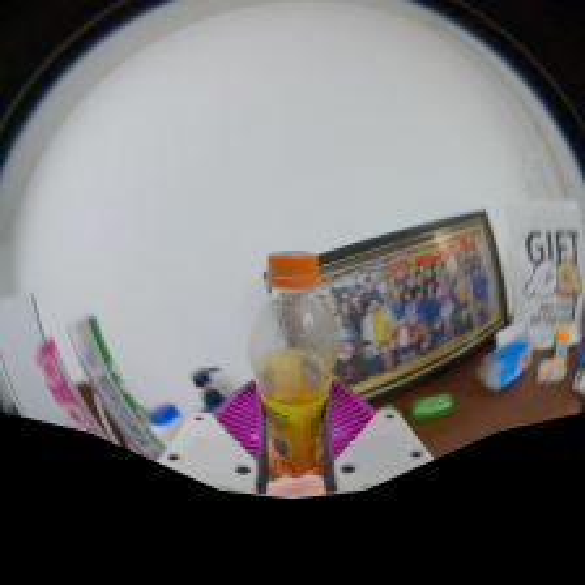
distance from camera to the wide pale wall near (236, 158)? roughly 0.474 meters
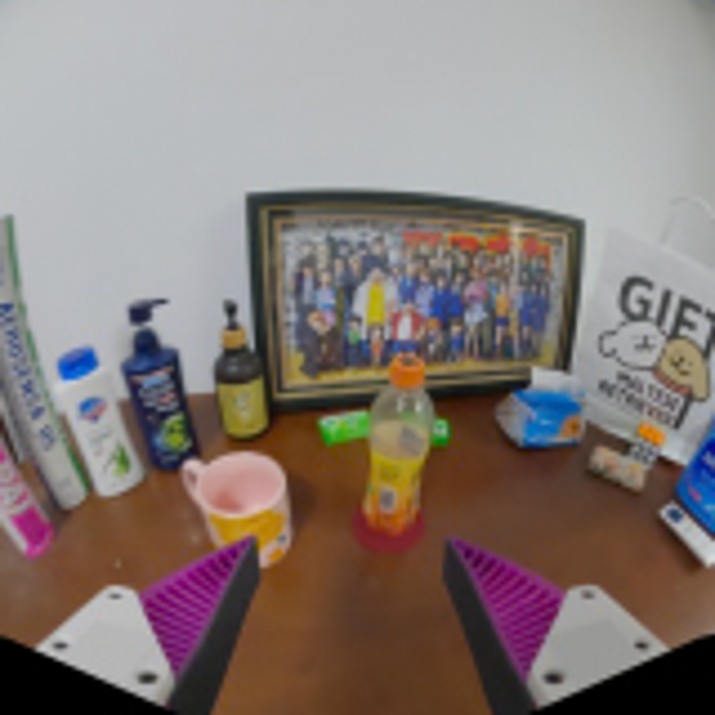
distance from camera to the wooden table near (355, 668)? roughly 0.271 meters
